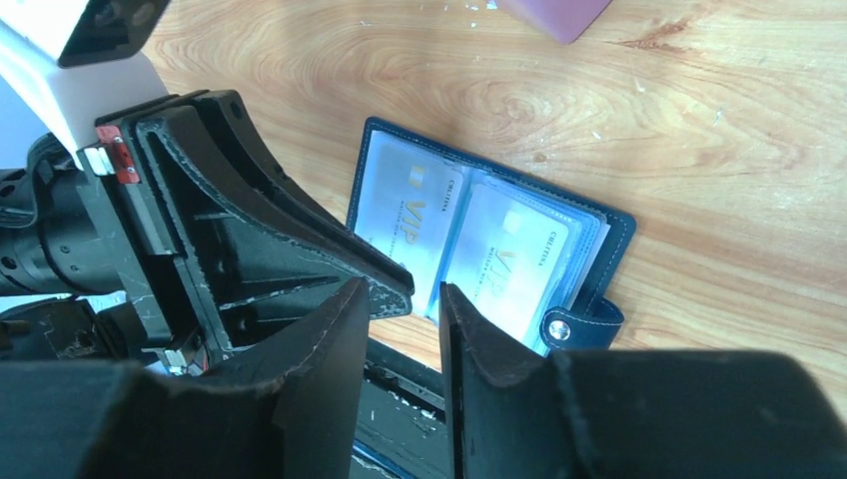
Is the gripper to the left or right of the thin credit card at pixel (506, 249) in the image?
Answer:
left
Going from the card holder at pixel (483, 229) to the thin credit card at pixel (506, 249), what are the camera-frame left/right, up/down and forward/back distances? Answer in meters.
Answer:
right: 0.011 meters / down: 0.011 meters / back: 0.006 meters
